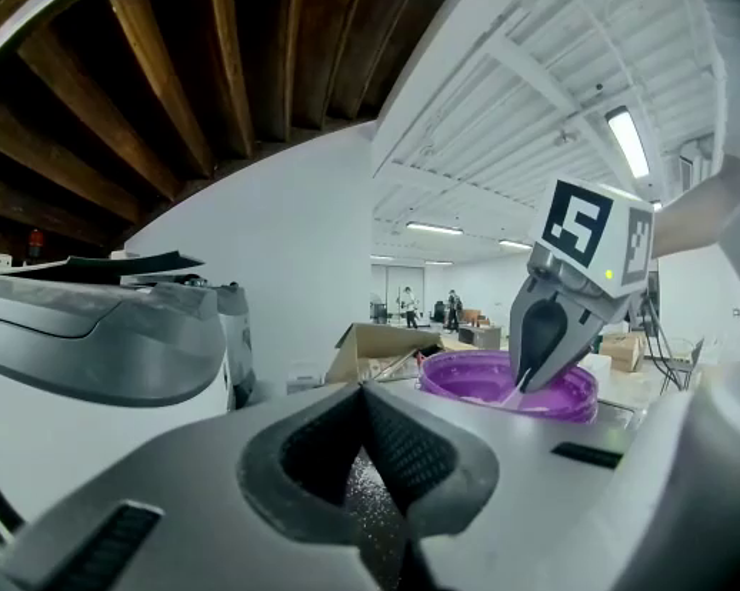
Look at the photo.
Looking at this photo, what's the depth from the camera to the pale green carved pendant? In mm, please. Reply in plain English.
I'd need a view that shows the pale green carved pendant, and this one doesn't.
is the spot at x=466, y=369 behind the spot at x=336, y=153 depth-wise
no
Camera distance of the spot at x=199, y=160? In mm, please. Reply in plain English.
The z-distance from the camera to the spot at x=199, y=160 is 837 mm.
